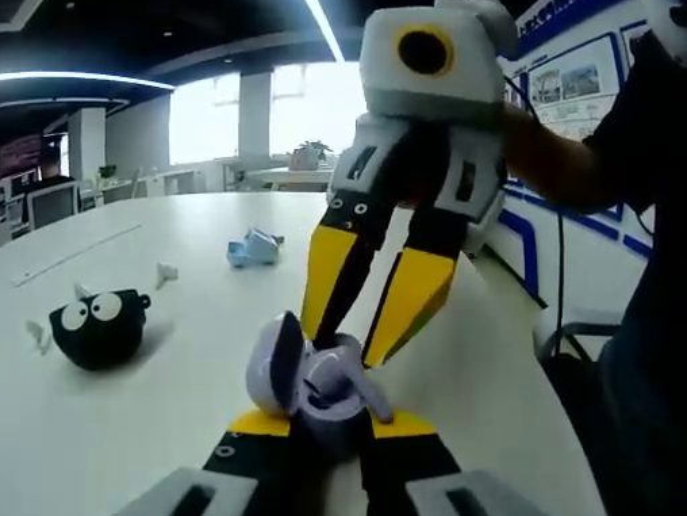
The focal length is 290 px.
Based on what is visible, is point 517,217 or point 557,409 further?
point 517,217

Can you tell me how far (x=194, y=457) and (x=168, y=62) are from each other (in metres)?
5.351

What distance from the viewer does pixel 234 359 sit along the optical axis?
14.9cm

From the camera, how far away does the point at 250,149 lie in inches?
177.88

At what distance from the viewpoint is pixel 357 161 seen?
0.138 metres

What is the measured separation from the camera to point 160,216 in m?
0.528

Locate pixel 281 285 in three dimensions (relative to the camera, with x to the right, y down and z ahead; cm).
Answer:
(-5.4, 2.4, 24.5)

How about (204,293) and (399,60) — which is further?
(204,293)

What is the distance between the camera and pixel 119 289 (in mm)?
214

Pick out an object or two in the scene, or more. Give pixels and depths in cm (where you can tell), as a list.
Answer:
- earbud case [310,382]: 8.7 cm
- white earbud [367,396]: 8.4 cm
- white tabletop [53,443]

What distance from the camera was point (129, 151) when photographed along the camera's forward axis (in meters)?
4.525

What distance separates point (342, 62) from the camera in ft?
12.814

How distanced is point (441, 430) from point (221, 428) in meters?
0.101

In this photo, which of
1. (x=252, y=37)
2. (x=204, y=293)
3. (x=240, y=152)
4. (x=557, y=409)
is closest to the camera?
(x=557, y=409)

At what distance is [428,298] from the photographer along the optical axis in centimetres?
9.5

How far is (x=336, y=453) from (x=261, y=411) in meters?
0.034

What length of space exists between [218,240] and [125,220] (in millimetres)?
366

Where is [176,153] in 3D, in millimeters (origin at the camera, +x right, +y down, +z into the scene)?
(-3191, -2060, 4570)
